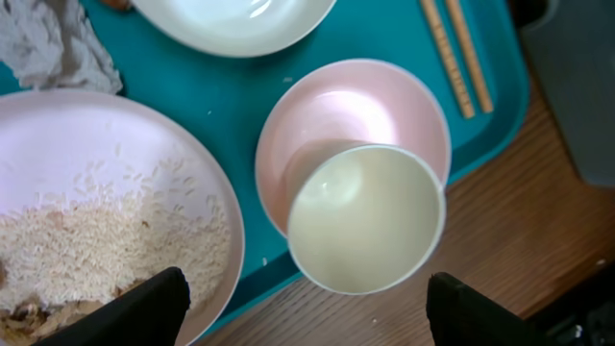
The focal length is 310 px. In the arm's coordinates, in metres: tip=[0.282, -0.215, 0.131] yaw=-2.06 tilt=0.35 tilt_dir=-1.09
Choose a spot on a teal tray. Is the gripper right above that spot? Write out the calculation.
Teal tray: pixel (216, 92)
Going straight down, the gripper lands at: (285, 231)
Error right in the image ≈ -0.034 m
Error up in the image ≈ 0.066 m
Image right, in the arm's axes = (cos(yaw), sin(yaw)) = (cos(-2.06), sin(-2.06)) = (-0.470, -0.883)
Image up, in the arm's axes = (-sin(yaw), cos(yaw)) = (0.883, -0.470)
Move = error right · image right + error up · image up = -0.034 · (-0.470, -0.883) + 0.066 · (0.883, -0.470) = (0.074, -0.001) m
Target = tip + move = (0.282, -0.215) + (0.074, -0.001) = (0.356, -0.216) m
Length of the move = √(0.074² + (-0.001)²) = 0.074 m
Lined up (within 0.02 m)? 0.074 ≥ 0.02, so no
